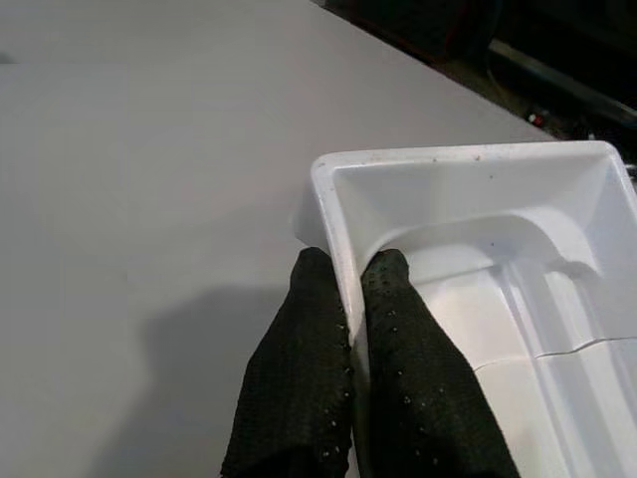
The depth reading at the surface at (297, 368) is 59 millimetres.
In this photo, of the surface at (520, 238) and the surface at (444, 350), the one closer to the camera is the surface at (444, 350).
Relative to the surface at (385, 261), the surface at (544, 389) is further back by 42 millimetres.
